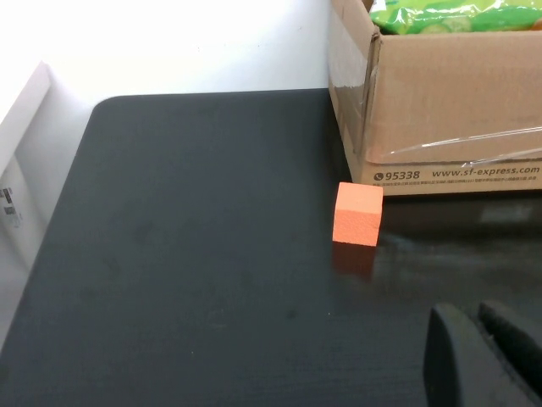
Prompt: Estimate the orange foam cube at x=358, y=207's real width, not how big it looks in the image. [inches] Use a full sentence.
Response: To fit around the orange foam cube at x=358, y=207, the fingers should spread 1.4 inches.

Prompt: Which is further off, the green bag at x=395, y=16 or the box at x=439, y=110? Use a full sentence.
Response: Of the pair the green bag at x=395, y=16 and the box at x=439, y=110, the one farther out is the green bag.

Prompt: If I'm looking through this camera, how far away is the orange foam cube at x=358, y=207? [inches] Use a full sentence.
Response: The distance from the camera to the orange foam cube at x=358, y=207 is 16.3 inches.

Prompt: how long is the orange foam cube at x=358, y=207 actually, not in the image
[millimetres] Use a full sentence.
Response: The physical length of the orange foam cube at x=358, y=207 comes to roughly 76 millimetres.

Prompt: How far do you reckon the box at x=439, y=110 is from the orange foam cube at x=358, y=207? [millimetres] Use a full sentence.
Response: The estimated distance from the orange foam cube at x=358, y=207 to the box at x=439, y=110 is 99 millimetres.

